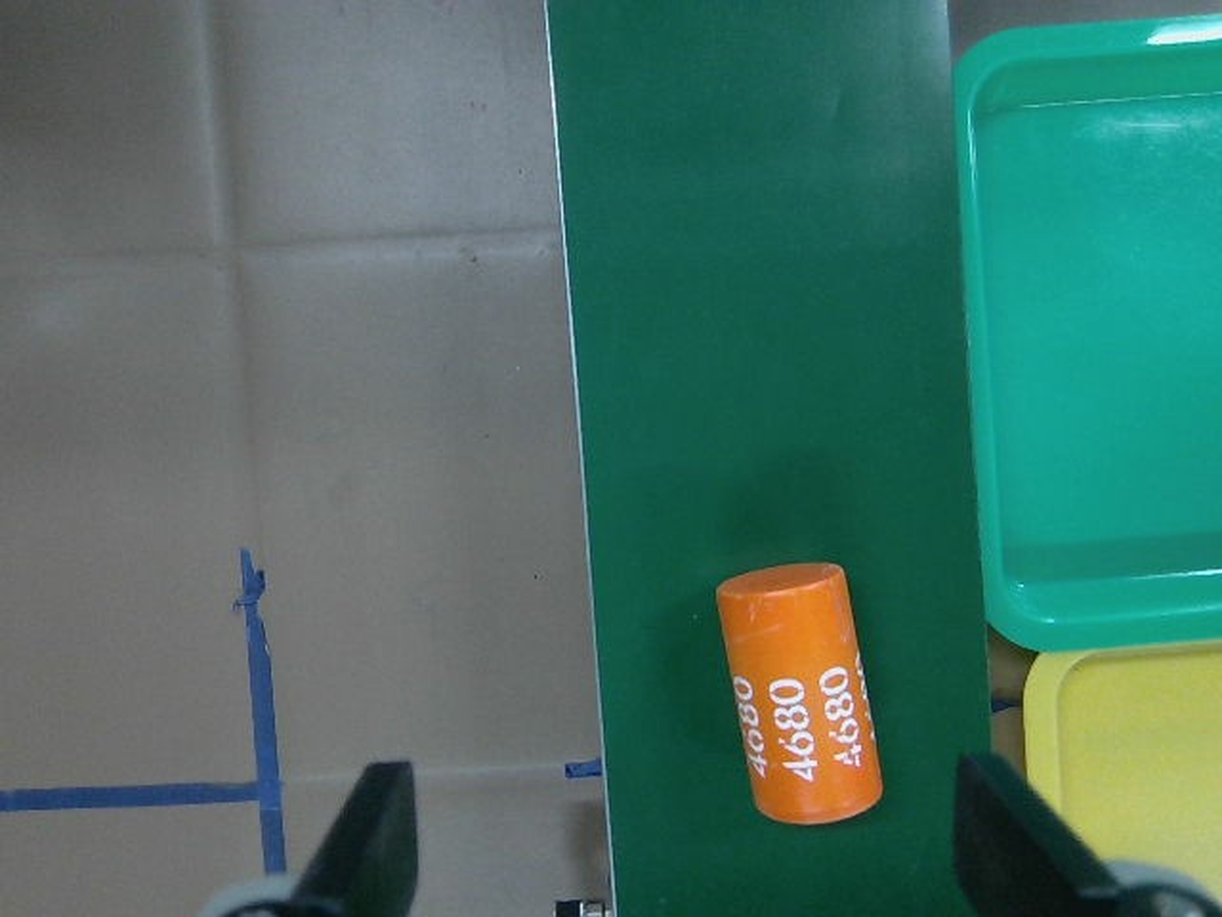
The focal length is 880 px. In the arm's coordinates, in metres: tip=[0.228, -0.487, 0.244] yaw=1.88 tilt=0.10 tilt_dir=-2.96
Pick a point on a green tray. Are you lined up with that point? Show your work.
Green tray: at (1089, 123)
Going straight down, the gripper lands at: (643, 617)
Offset right in the image ≈ 0.207 m
Offset up in the image ≈ 0.208 m
Image right, in the arm's axes = (cos(yaw), sin(yaw)) = (cos(1.88), sin(1.88)) = (-0.304, 0.953)
Image up, in the arm's axes = (-sin(yaw), cos(yaw)) = (-0.953, -0.304)
Move = offset right * image right + offset up * image up = 0.207 * (-0.304, 0.953) + 0.208 * (-0.953, -0.304) = (-0.261, 0.134) m
Target = tip + move = (0.228, -0.487) + (-0.261, 0.134) = (-0.033, -0.353) m
Length of the move = sqrt((-0.261)^2 + 0.134^2) = 0.293 m
Lined up (within 0.02 m)? 0.293 >= 0.02, so no
